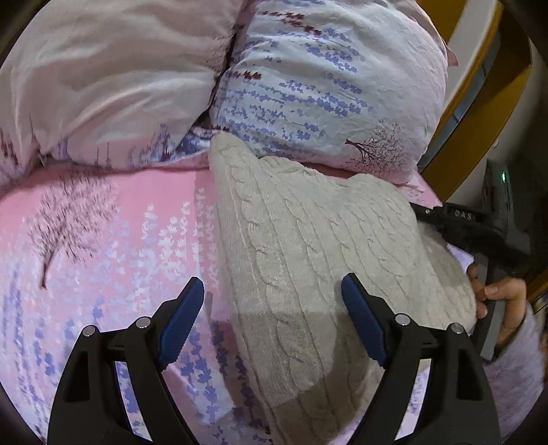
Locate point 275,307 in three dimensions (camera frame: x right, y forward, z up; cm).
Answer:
(0.1, 9.6, -4.0)

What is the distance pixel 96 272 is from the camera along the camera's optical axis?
0.105m

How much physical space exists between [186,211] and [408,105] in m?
0.307

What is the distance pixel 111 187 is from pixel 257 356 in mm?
184

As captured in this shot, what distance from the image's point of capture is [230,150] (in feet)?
0.565

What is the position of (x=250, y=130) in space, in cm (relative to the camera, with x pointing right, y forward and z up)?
(-2.3, 20.4, 9.6)

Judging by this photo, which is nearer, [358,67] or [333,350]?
[333,350]

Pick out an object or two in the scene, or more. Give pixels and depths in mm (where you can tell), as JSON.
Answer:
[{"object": "pink flowered bedsheet", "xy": [113, 240], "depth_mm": 124}, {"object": "beige cable-knit sweater", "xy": [308, 246]}]

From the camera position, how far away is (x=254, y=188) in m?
0.142

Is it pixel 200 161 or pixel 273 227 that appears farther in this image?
pixel 200 161

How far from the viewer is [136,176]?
170 mm

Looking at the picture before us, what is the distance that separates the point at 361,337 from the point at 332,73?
0.764 feet

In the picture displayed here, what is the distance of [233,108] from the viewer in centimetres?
19.7

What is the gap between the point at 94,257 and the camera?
11.0 centimetres

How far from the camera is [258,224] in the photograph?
0.124 meters

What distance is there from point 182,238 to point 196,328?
0.221ft

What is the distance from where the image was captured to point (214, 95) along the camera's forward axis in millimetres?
205

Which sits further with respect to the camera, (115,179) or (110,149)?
(115,179)
